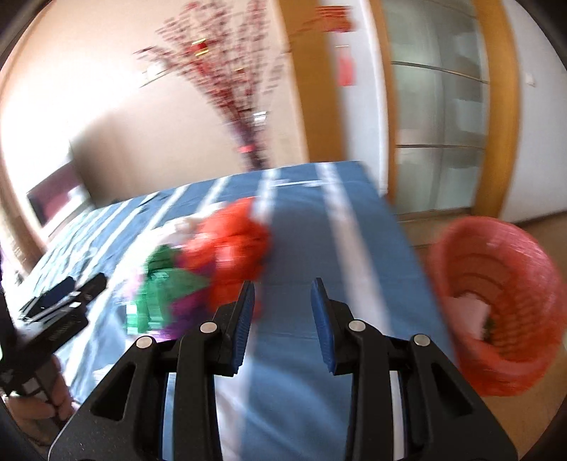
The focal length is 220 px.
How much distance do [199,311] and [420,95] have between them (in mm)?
1400

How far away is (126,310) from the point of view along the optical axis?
237 millimetres

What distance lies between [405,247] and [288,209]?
0.200m

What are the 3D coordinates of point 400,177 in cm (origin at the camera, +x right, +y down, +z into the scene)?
(74.7, -33.8, 122.5)

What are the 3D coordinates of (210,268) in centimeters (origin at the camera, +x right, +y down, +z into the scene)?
(-7.9, 4.1, 22.7)

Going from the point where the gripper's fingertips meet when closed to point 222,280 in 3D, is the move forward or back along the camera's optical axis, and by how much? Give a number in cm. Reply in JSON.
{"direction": "forward", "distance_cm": 9.2}

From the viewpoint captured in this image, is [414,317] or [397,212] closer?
[414,317]

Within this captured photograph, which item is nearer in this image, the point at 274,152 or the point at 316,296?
the point at 316,296

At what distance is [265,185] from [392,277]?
32.7 centimetres

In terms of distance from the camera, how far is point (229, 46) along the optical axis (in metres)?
0.406

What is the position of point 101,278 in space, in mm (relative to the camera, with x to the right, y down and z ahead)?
(-185, 49, 162)

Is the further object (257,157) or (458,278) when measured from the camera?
(257,157)

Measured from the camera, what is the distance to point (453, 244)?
26.2 cm

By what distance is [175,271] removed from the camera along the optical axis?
0.207 m

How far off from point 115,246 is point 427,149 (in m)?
1.556

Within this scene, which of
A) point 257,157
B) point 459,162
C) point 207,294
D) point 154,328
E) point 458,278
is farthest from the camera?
point 459,162

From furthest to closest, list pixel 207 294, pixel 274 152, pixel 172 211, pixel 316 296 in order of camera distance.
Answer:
pixel 274 152
pixel 172 211
pixel 207 294
pixel 316 296

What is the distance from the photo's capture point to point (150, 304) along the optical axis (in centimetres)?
17.4

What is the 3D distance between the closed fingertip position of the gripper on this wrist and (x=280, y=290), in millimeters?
112

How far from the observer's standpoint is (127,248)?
1.210 feet

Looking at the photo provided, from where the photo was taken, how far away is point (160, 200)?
1.758 ft

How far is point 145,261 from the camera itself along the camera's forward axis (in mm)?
208

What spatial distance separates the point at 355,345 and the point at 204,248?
206 millimetres

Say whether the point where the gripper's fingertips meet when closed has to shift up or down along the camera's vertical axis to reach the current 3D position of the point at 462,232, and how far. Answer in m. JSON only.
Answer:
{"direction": "up", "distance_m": 0.033}

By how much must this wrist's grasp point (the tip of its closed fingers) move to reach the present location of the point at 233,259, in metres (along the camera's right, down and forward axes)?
(-0.052, -0.007, 0.092)

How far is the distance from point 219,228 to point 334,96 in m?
0.749

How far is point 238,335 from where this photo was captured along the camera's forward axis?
7.9 centimetres
